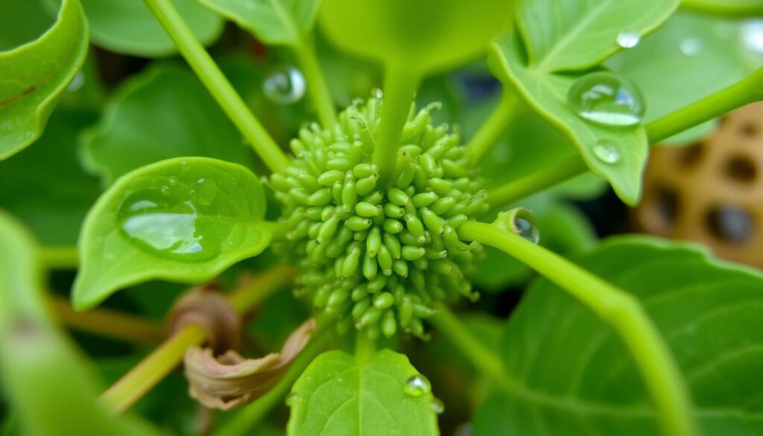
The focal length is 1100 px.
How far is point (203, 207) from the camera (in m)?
0.09
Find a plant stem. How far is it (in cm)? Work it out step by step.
Location: (185, 341)
Endpoints: (105, 404), (290, 268)
Size in the image = sqrt((290 - 105)^2 + (404 - 268)^2) = 230 px
True size: about 1.9 cm
Distance = focal length * true size / size in the image = 1100 * 1.9 / 230 = 9.1 cm
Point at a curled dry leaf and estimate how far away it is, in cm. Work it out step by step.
Location: (241, 371)
Endpoints: (188, 390), (314, 330)
Size in the image = sqrt((314 - 188)^2 + (390 - 330)^2) = 140 px
True size: about 1.1 cm
Distance = focal length * true size / size in the image = 1100 * 1.1 / 140 = 8.6 cm
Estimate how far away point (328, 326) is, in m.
0.10
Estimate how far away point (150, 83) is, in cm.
11.9
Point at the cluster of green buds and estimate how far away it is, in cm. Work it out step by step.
Location: (379, 220)
Endpoints: (361, 100), (393, 335)
Size in the image = sqrt((393 - 361)^2 + (335 - 100)^2) = 237 px
True size: about 1.9 cm
Distance = focal length * true size / size in the image = 1100 * 1.9 / 237 = 8.8 cm
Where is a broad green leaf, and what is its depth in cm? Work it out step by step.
Location: (169, 226)
Endpoints: (81, 261), (262, 191)
Size in the image = sqrt((262 - 81)^2 + (261 - 191)^2) = 194 px
True size: about 1.4 cm
Distance = focal length * true size / size in the image = 1100 * 1.4 / 194 = 7.9 cm
